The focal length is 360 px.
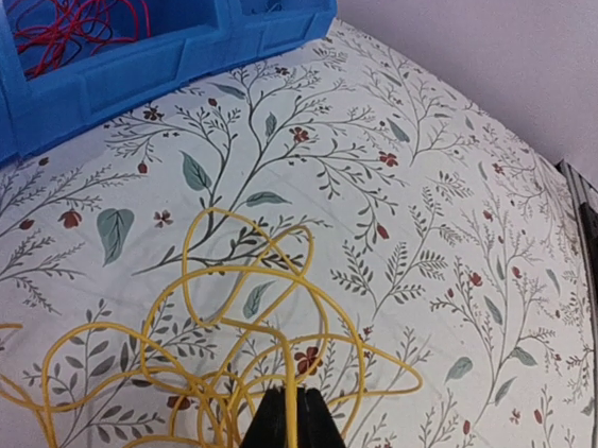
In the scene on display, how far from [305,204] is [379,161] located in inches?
3.49

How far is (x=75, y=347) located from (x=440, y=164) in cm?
30.6

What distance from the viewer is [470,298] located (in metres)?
0.22

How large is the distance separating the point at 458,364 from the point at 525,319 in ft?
0.29

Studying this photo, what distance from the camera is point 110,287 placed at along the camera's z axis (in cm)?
14.9

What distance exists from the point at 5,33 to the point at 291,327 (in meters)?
0.19

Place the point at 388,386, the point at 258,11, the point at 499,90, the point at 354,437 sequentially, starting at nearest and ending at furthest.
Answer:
the point at 354,437 → the point at 388,386 → the point at 258,11 → the point at 499,90

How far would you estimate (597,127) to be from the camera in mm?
425

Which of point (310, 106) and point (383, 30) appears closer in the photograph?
point (310, 106)

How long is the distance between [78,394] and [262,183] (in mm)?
154

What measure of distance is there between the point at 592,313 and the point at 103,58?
1.452ft

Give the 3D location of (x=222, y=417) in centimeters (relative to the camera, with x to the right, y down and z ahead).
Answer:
(-3.1, 8.0, 13.3)

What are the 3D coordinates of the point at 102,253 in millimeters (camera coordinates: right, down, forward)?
(-94, 14, 156)

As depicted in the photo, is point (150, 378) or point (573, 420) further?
point (573, 420)

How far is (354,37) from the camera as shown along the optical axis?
1.428 feet

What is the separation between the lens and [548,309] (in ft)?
0.81

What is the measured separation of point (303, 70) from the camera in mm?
325

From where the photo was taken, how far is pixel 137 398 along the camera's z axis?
12.5 centimetres

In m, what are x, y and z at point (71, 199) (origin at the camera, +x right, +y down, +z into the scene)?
(-0.120, -0.013, 0.165)

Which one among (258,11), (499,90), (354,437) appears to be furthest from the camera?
(499,90)

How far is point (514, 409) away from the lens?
0.588 feet

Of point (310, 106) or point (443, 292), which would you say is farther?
point (310, 106)

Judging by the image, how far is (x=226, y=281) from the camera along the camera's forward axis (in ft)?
0.56
